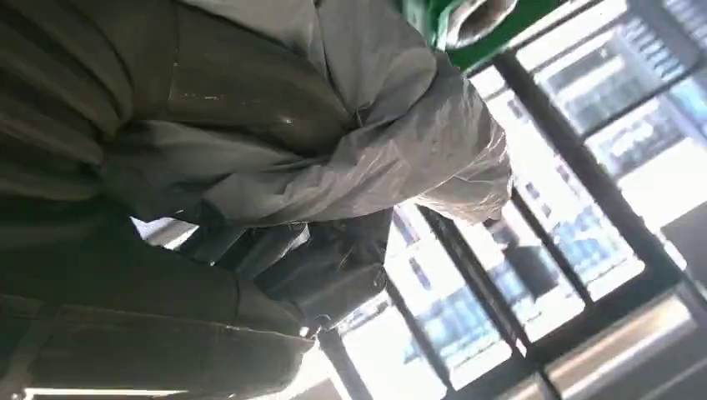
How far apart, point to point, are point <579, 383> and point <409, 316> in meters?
approximately 1.14 m
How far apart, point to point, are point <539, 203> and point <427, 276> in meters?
approximately 0.97 m
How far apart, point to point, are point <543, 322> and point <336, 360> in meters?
approximately 1.45 m
